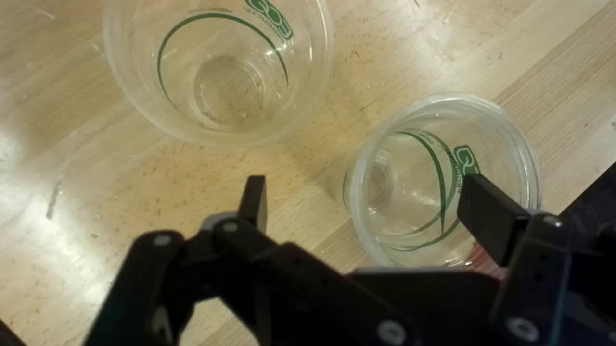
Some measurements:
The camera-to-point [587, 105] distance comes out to thirty-two centimetres.
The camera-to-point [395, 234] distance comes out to twenty-eight centimetres.
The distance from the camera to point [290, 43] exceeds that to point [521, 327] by nineteen centimetres.
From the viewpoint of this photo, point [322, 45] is twenty-seven centimetres away.
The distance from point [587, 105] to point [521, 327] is thirty-five centimetres.
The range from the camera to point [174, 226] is twenty-five centimetres.
